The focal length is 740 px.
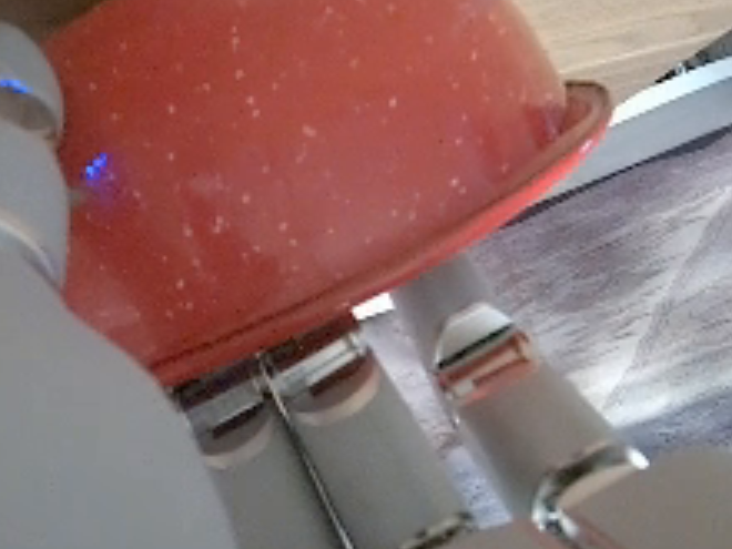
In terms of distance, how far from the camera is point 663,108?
79.1 cm

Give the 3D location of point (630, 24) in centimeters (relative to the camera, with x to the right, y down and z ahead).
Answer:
(10.7, -9.6, 38.6)

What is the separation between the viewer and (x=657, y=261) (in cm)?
78.1

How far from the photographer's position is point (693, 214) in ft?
2.59

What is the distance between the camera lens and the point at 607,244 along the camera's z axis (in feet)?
2.55

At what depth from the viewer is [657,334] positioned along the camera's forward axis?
77.3 centimetres

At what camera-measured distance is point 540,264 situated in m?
0.77

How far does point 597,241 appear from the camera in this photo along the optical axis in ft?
2.54

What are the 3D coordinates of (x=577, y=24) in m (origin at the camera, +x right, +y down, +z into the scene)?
(0.079, -0.091, 0.356)

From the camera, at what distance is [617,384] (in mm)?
762

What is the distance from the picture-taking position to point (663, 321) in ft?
2.55
